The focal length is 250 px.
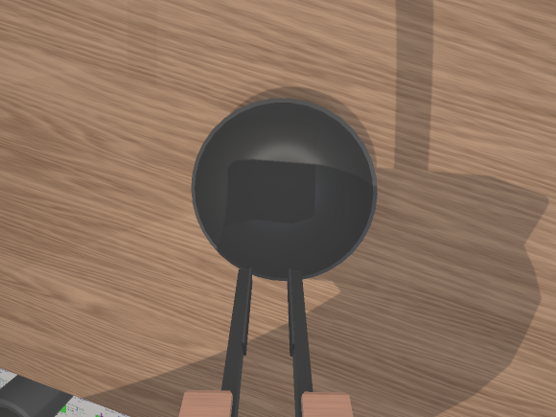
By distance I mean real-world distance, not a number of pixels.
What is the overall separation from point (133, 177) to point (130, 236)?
0.07 meters

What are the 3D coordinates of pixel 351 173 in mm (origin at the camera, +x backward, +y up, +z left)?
(-203, 28, -59)

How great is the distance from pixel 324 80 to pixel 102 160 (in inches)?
8.79

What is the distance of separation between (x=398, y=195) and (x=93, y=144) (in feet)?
0.96

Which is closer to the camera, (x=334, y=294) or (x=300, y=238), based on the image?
(x=300, y=238)

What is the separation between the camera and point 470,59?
18.9 centimetres

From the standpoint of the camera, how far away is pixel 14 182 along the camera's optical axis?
0.26 metres

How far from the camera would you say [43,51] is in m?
0.22

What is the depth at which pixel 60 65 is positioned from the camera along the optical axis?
0.738 ft

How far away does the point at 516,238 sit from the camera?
8.62 inches

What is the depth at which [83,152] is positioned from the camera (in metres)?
0.24

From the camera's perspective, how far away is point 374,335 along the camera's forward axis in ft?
0.86

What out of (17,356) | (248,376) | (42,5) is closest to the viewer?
(42,5)

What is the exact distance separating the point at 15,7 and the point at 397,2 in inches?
12.48

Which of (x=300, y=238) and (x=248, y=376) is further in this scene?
(x=248, y=376)

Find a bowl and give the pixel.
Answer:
(284, 189)

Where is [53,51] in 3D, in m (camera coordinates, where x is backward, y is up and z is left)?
(-0.222, 0.140, 0.201)

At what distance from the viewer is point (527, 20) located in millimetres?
179
